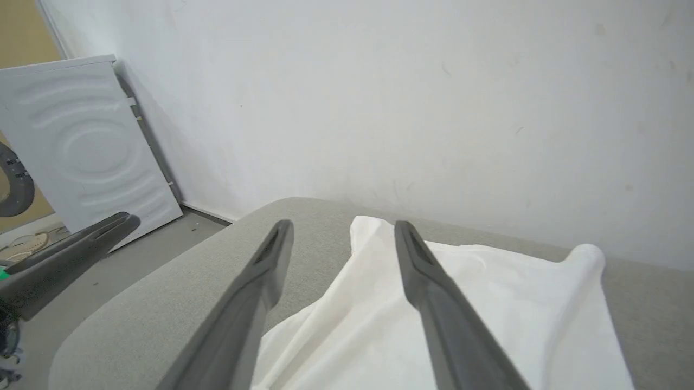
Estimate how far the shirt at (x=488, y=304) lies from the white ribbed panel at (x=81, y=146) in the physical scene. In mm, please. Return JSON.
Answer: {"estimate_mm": 1766}
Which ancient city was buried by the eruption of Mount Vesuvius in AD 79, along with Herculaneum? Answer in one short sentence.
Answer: Pompeii was buried by the eruption.
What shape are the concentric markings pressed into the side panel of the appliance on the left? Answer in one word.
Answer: Circles
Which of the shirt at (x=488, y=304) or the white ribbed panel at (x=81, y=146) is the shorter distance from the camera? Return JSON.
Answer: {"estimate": "shirt"}
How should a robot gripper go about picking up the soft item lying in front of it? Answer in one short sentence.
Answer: Pinch a raised fold of the fabric gently and lift it slowly so that it doesn't snag or slip.
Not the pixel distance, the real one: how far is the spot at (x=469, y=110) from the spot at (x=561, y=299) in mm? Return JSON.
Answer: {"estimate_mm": 321}
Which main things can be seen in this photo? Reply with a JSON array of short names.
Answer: ["white cloth", "grey rounded surface", "pale wall", "white appliance", "dark gripper fingers", "grey floor"]
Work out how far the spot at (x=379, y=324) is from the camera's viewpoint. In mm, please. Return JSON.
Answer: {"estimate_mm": 260}
